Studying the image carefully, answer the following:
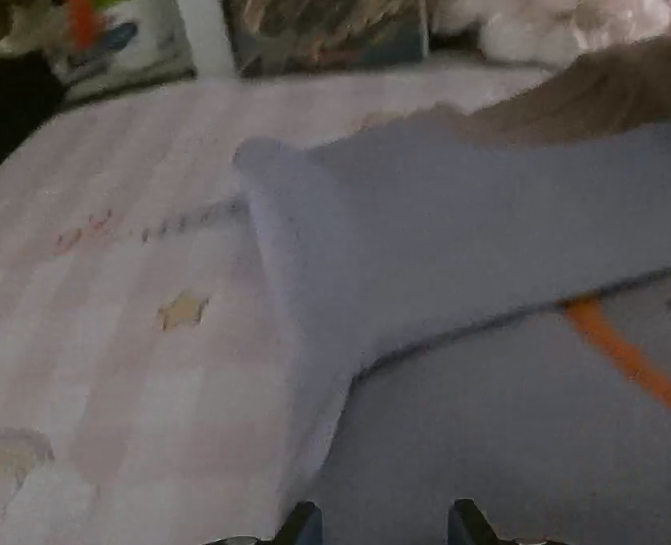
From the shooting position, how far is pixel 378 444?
18.5 centimetres

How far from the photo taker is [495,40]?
0.441 m

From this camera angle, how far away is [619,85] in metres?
0.305

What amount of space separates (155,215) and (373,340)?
0.188 metres

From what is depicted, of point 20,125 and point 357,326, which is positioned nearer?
point 357,326

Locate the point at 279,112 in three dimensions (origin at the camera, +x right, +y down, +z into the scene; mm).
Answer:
(-43, -121, 439)

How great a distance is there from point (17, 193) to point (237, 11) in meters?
0.236

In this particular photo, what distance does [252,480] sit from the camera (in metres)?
0.193

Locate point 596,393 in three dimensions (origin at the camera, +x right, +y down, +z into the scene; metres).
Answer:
(0.088, 0.039, 0.185)

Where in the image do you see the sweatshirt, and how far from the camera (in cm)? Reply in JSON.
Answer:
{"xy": [665, 508], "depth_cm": 14.6}

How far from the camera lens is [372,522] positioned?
16.0 centimetres

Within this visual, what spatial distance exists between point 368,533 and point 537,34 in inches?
15.85

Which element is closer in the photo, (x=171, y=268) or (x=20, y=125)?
(x=171, y=268)

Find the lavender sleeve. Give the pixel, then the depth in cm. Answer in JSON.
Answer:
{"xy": [505, 220], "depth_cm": 26.0}

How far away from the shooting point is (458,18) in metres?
0.455

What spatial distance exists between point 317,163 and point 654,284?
0.597 ft

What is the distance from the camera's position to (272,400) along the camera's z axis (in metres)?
0.220

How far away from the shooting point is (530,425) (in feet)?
0.587

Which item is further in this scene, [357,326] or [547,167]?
[547,167]

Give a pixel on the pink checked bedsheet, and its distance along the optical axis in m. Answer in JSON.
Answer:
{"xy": [8, 332], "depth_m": 0.286}
